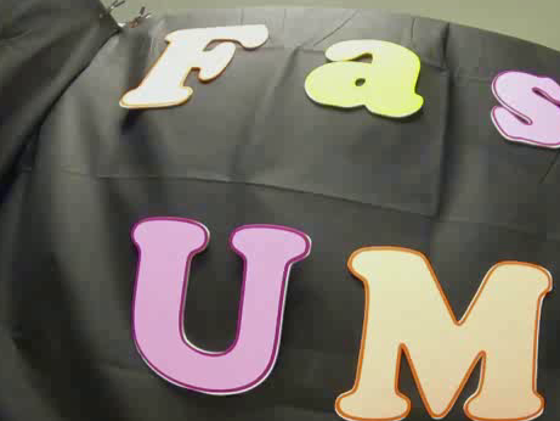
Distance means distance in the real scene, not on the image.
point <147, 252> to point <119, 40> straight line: 37.6 inches.
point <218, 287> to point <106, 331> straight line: 9.3 inches.
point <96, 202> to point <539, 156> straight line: 34.7 inches.
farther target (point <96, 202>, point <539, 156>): Point <96, 202>.
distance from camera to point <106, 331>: 24.5 inches.
